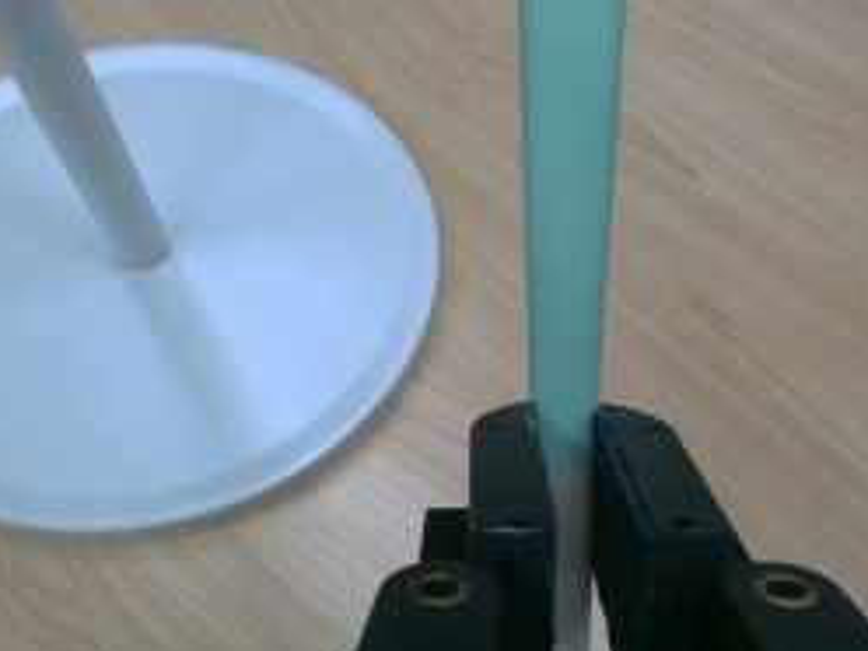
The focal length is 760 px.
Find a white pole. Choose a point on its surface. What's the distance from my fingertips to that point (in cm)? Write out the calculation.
Where the fingertips would meet: pixel (559, 463), depth ≈ 11.2 cm
White pole: pixel (85, 148), depth ≈ 21.9 cm
Ahead = object depth - fingertip depth = 21.9 - 11.2 = 10.7 cm
Right of the fingertips ≈ -12.9 cm
Down from the fingertips ≈ -8.5 cm
Distance = √(ahead² + right² + down²) = √(10.7² + (-12.9)² + (-8.5)²) = 18.8 cm
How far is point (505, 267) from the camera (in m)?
0.293
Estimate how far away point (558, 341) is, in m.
0.094
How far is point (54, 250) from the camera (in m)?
0.267
